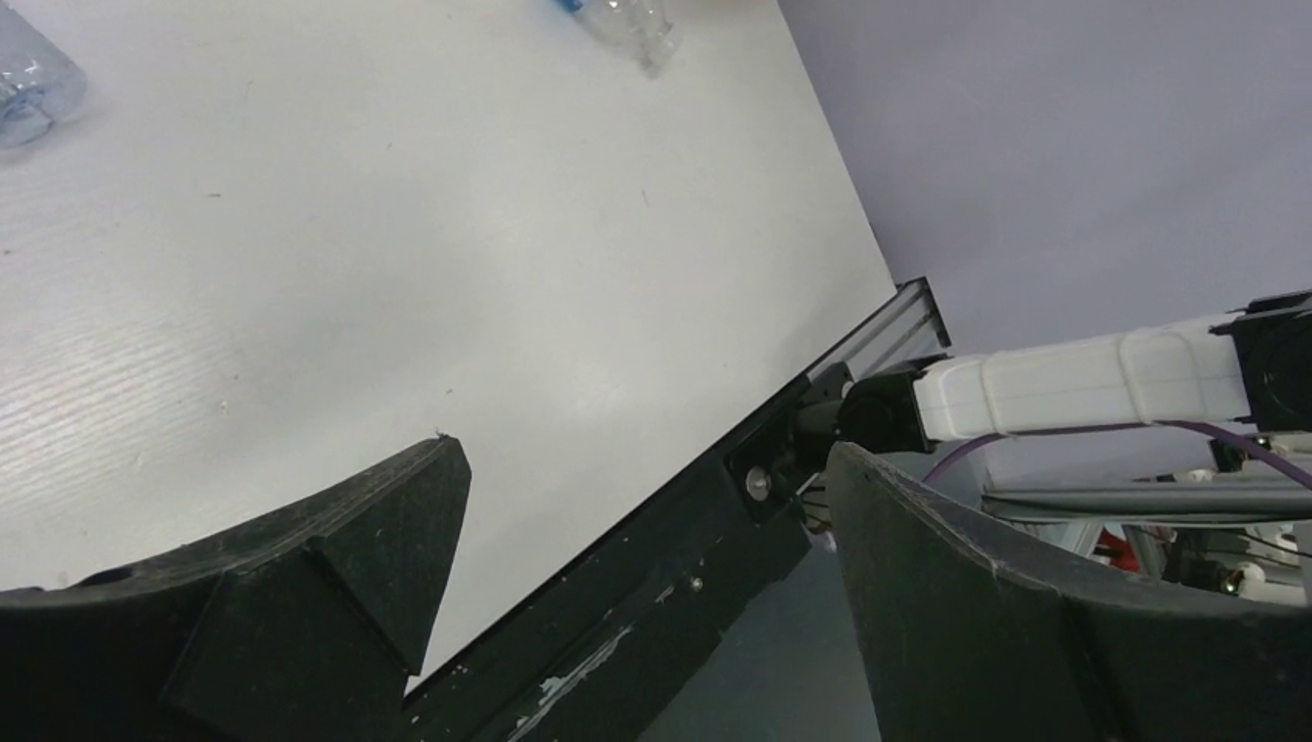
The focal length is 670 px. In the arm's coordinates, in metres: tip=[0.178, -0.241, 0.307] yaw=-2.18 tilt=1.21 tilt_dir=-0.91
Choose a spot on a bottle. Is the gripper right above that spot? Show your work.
Bottle: at (42, 81)
Going straight down, the gripper lands at: (336, 492)
Error right in the picture ≈ -0.156 m
Error up in the picture ≈ 0.195 m
Picture right, in the arm's axes = (cos(yaw), sin(yaw)) = (cos(-2.18), sin(-2.18)) = (-0.572, -0.820)
Picture up, in the arm's axes = (-sin(yaw), cos(yaw)) = (0.820, -0.572)
Move = error right × picture right + error up × picture up = -0.156 × (-0.572, -0.820) + 0.195 × (0.820, -0.572) = (0.249, 0.016) m
New position = tip + move = (0.178, -0.241) + (0.249, 0.016) = (0.427, -0.225) m
Length of the move = √(0.249² + 0.016²) = 0.250 m
Lined up (within 0.02 m)? 0.250 ≥ 0.02, so no
